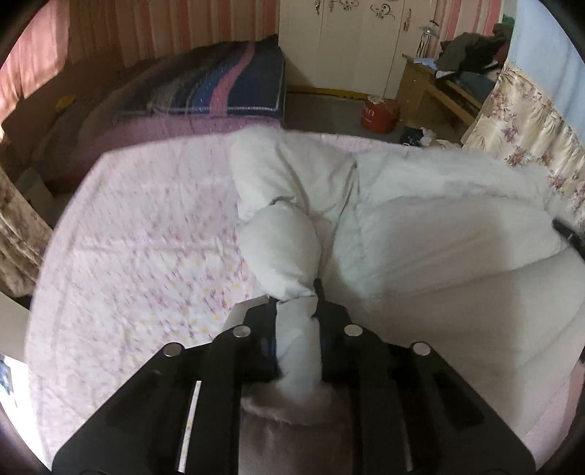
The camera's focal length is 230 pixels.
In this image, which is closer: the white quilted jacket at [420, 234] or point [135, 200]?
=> The white quilted jacket at [420, 234].
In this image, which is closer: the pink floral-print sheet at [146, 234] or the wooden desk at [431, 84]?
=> The pink floral-print sheet.
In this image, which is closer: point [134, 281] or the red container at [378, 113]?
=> Point [134, 281].
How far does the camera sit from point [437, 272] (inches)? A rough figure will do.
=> About 5 in.
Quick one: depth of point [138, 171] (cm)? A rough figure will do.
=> About 23 cm.
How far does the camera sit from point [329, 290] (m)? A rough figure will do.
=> About 0.14 m.
